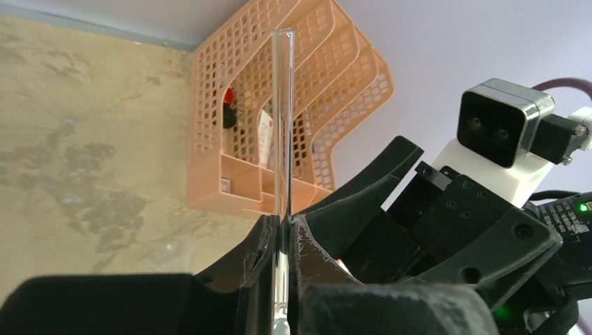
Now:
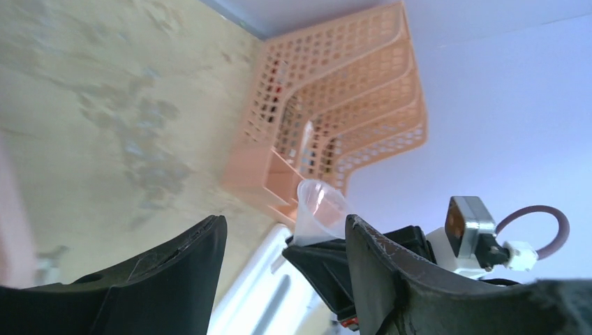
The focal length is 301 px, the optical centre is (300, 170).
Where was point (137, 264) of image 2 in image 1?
on the gripper
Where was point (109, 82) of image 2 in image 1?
[21, 143]
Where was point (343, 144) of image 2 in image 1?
[312, 123]
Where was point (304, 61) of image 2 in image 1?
[230, 56]
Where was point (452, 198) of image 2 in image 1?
moved
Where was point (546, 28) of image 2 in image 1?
out of view
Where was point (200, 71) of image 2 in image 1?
[127, 102]
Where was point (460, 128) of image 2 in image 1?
[425, 64]
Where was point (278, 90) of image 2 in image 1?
[215, 93]
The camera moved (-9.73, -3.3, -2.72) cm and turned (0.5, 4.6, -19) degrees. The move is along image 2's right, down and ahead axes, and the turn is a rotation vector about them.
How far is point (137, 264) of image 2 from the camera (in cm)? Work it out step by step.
Match in image 1: it moves with the camera, so can't triangulate
Depth ≈ 8.3 cm
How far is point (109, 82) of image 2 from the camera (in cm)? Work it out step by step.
Match in image 1: (21, 143)
Lens distortion: small
Without the rotation = (21, 143) rotated by (-0.5, -4.6, 19) degrees = (0, 43)
Disparity in x = 0 - 109 = -109 px
Pixels from centre = 0 - 300 = -300 px
Depth = (focal length × move right - pixels from centre × move ahead) / disparity = (301 × (-9.73) - (-300) × (-2.72)) / (-109) = (-2928.73 - 816) / (-109) = -3744.73 / (-109) = 34.4 cm
